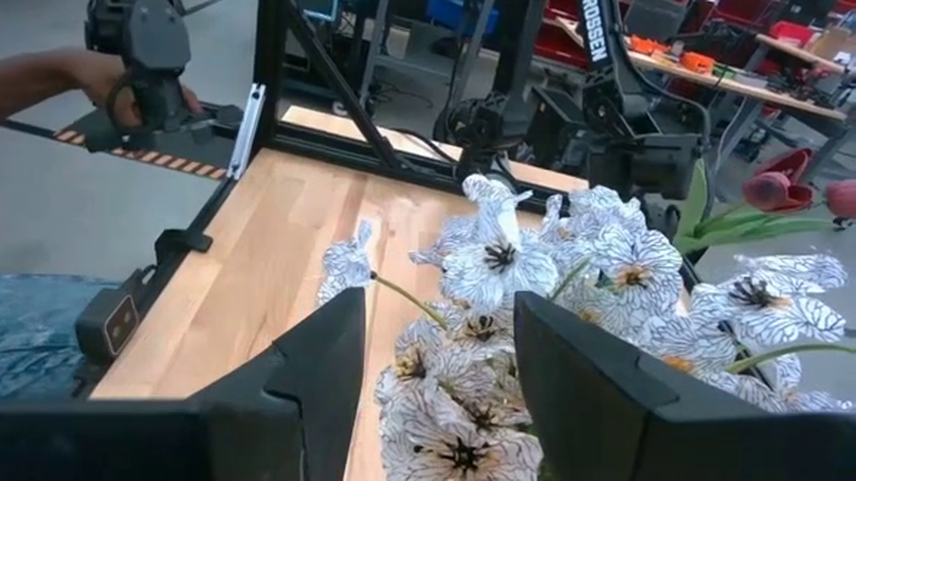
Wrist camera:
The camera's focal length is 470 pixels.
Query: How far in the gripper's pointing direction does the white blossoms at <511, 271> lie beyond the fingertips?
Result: 3.4 centimeters.
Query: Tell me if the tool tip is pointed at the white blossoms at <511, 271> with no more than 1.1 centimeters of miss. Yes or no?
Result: No.
